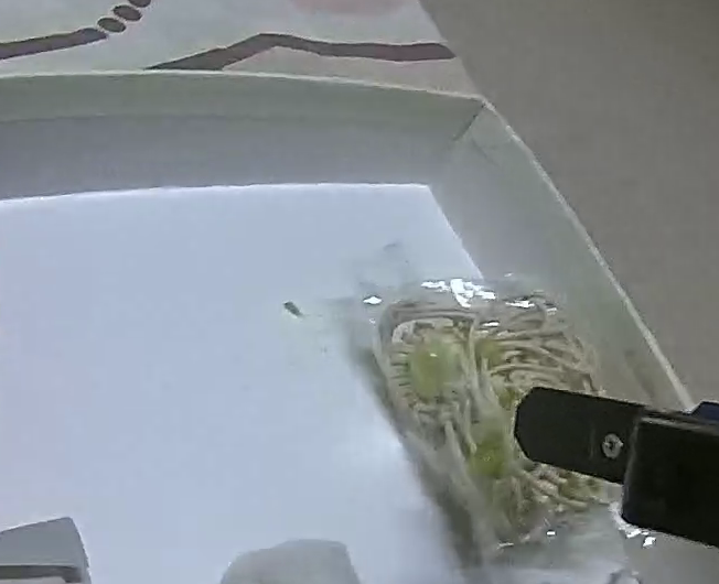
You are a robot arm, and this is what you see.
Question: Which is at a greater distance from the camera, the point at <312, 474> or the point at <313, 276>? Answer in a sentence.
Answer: Seen from the camera, of the point at <312, 474> and the point at <313, 276> the further one is the point at <313, 276>.

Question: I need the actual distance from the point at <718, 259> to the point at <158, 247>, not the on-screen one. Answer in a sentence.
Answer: The actual distance between the point at <718, 259> and the point at <158, 247> is close to 35.5 cm.

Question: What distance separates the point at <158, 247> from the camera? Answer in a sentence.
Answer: Seen from the camera, the point at <158, 247> lies at a depth of 26.2 cm.

